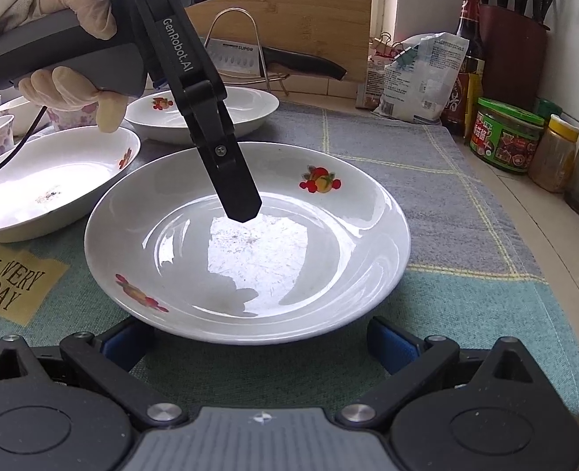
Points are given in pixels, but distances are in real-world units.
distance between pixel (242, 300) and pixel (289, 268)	3.4 centimeters.
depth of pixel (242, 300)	16.1 centimeters.
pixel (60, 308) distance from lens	14.4 centimeters.
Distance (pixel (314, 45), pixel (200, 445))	49.9 centimeters.
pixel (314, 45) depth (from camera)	42.8 centimeters.
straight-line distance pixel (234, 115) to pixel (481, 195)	29.8 centimeters.
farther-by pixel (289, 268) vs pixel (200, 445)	13.5 centimeters.
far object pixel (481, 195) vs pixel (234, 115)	Pixel (234, 115).
